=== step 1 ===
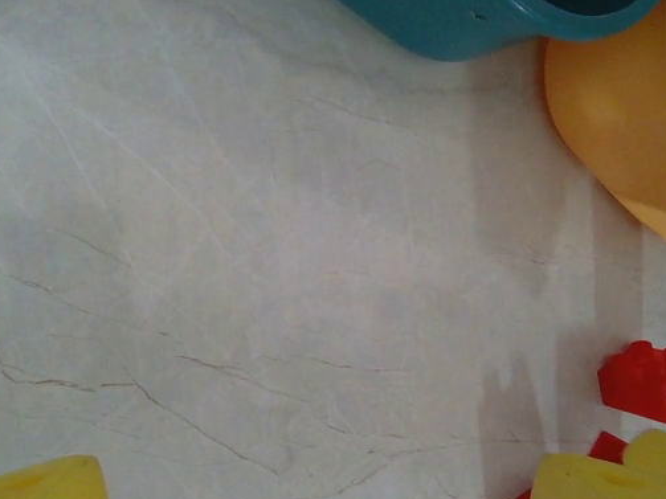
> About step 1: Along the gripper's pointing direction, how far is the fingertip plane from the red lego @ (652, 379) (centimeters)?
approx. 12 centimeters
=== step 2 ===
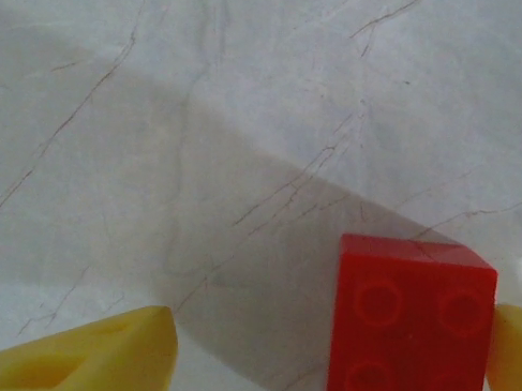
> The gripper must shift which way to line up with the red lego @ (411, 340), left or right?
right
